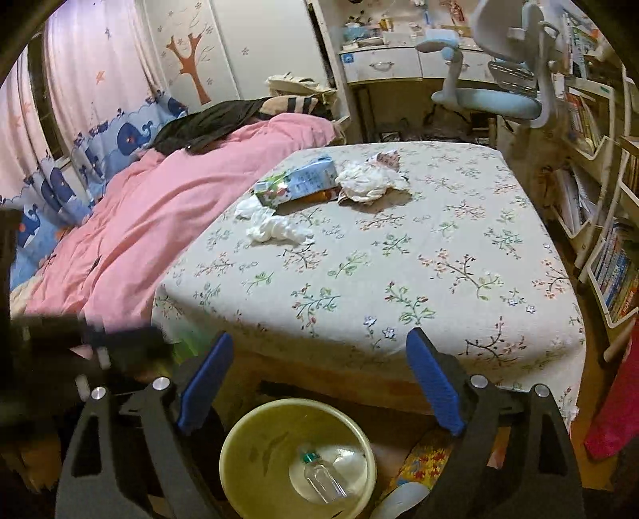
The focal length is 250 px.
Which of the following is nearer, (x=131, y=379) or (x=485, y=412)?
(x=485, y=412)

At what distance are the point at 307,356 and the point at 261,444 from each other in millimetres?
260

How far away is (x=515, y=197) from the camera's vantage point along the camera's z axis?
0.258m

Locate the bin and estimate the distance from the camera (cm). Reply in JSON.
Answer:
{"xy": [297, 450], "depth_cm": 39.4}

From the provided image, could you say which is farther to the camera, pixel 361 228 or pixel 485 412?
pixel 361 228

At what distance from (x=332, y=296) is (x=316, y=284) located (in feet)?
0.077

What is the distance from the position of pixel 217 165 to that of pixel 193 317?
0.394m

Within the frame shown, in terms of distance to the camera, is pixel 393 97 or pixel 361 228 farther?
pixel 393 97

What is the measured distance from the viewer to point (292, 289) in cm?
23.3

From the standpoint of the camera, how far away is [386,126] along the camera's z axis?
146.8 centimetres

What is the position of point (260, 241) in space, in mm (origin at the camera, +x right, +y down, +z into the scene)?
(-76, -35, 314)

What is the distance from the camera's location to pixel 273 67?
104.5cm

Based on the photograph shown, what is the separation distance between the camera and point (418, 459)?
1.120 feet

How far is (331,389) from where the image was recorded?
356 millimetres

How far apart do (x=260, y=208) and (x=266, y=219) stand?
0.082 m

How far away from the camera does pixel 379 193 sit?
0.296 meters

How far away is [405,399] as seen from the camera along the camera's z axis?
0.886ft

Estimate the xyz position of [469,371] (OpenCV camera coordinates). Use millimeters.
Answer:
(121, 83, 158)
